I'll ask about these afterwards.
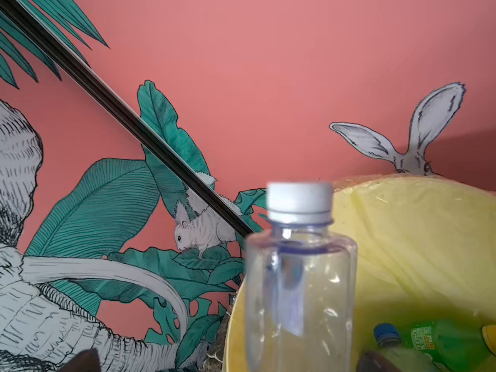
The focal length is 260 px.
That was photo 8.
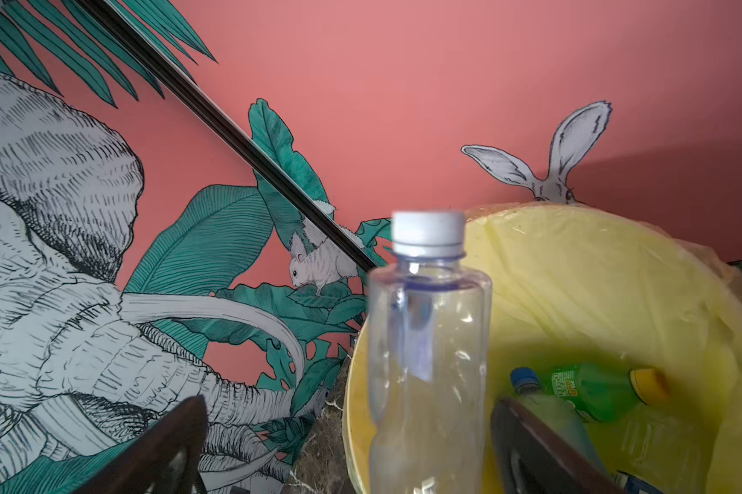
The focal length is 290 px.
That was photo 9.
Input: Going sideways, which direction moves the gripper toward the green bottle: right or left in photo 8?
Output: right
